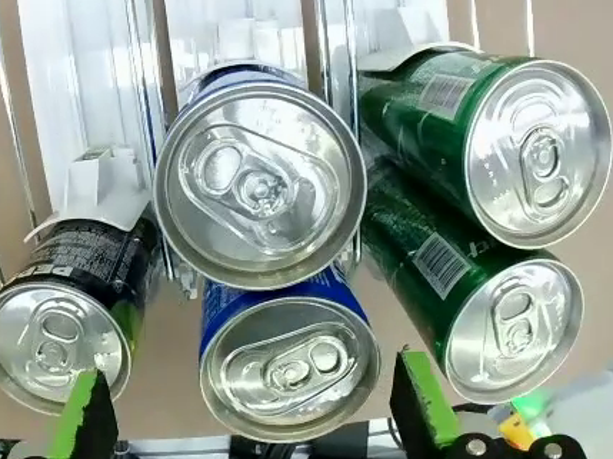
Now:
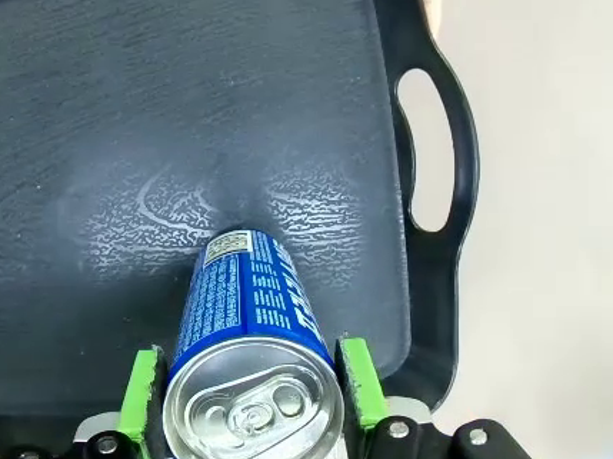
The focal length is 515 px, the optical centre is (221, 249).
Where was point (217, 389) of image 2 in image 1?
moved
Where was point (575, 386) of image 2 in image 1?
out of view
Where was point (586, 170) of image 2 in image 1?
out of view
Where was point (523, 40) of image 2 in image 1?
out of view
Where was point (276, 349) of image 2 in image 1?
moved
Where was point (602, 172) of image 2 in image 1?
out of view
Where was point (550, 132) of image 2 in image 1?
out of view
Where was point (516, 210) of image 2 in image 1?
out of view
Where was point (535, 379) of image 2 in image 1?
out of view
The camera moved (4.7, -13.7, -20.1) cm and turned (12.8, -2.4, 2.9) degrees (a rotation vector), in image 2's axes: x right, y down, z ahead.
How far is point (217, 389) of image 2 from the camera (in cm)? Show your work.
Match in image 1: it moved, so can't triangulate
Depth ≈ 13.8 cm
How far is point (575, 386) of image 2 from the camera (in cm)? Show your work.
Match in image 1: out of view, so can't triangulate
Depth ≈ 46.1 cm
